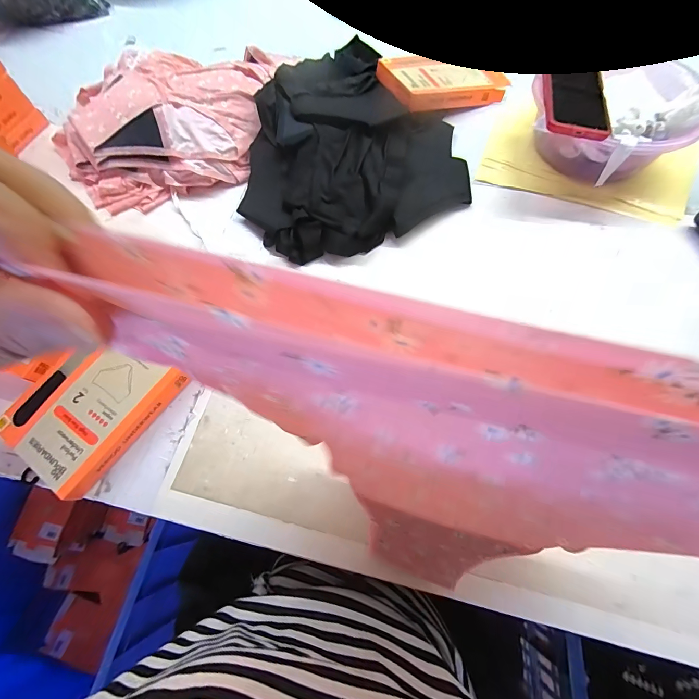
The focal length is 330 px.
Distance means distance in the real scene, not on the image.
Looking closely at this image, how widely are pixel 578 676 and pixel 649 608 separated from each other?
1.178 ft

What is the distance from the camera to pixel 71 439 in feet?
1.152

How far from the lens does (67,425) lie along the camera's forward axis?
35.5 centimetres

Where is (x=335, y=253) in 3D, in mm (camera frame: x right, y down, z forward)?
(-20, -136, 471)

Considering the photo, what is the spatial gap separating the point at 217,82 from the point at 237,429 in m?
0.534

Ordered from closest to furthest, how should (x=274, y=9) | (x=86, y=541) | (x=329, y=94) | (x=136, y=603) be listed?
1. (x=329, y=94)
2. (x=136, y=603)
3. (x=274, y=9)
4. (x=86, y=541)

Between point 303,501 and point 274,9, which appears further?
point 274,9

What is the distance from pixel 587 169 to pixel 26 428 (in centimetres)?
79.2

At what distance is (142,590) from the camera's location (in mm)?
662

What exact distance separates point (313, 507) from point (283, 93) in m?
0.610

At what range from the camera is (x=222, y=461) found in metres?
0.366

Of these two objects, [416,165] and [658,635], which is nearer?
[658,635]

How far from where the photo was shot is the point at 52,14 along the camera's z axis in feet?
2.410

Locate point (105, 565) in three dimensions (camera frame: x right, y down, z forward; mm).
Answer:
(-684, 607, 936)

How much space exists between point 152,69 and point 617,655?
56.85 inches

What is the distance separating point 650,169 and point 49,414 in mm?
864

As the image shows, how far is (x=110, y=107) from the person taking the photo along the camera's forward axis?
52.4 centimetres

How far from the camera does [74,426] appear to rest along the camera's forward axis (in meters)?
0.354

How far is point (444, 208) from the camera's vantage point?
491 millimetres

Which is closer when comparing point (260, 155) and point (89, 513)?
point (260, 155)

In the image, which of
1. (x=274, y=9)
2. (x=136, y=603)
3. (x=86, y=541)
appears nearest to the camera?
(x=136, y=603)

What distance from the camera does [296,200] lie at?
47.4 centimetres

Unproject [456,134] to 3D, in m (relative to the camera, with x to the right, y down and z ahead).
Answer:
(0.179, -0.361, 0.560)
